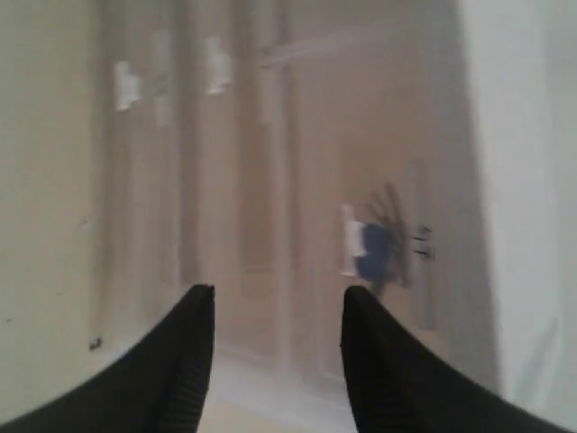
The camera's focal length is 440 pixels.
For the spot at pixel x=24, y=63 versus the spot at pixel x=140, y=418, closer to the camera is the spot at pixel x=140, y=418.
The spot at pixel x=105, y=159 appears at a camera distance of 30.3 centimetres.
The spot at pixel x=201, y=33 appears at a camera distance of 31.9 centimetres.
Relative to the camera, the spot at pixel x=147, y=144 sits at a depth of 32.7 centimetres.
